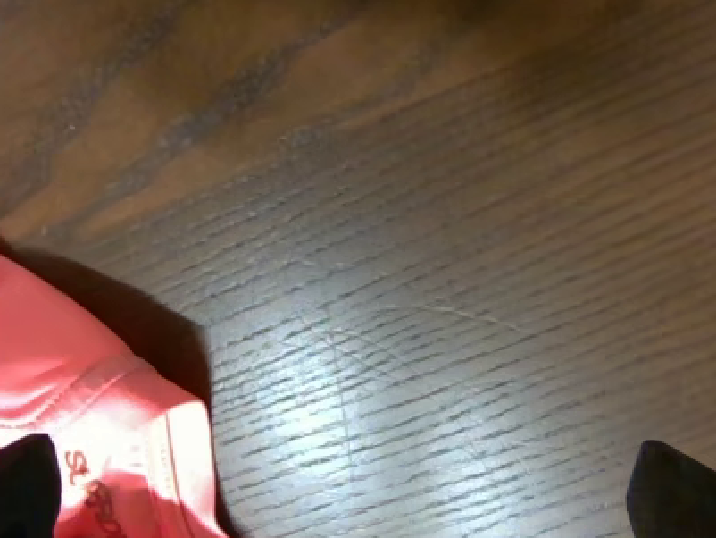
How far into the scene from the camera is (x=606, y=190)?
146 millimetres

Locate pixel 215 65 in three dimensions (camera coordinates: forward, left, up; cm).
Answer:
(14.1, 3.5, 5.0)

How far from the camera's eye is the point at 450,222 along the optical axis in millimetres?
150

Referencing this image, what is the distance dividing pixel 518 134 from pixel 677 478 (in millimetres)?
86

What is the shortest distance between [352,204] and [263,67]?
0.040 m

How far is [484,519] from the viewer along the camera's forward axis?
180mm

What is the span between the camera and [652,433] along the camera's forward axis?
16.8 cm

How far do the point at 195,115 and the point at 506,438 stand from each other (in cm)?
12.5

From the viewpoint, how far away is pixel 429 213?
15.0 centimetres

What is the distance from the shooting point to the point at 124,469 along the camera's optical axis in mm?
175

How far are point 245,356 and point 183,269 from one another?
3.1 centimetres

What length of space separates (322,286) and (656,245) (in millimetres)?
87

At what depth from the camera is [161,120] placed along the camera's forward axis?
0.146m

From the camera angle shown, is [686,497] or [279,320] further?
[279,320]

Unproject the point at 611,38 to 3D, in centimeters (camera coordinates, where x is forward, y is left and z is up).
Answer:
(13.5, -5.8, 5.3)

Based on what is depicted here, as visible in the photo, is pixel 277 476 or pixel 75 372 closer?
pixel 75 372

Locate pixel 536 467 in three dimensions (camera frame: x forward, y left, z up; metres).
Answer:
(0.173, -0.053, -0.059)

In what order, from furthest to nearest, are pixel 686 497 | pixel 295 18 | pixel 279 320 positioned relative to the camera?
1. pixel 279 320
2. pixel 295 18
3. pixel 686 497

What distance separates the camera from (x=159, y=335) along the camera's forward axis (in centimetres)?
16.5

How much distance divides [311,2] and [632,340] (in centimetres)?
12.0

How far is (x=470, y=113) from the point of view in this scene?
14.2 centimetres

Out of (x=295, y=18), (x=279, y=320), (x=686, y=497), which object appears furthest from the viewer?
(x=279, y=320)

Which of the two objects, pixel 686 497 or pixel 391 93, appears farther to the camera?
pixel 391 93
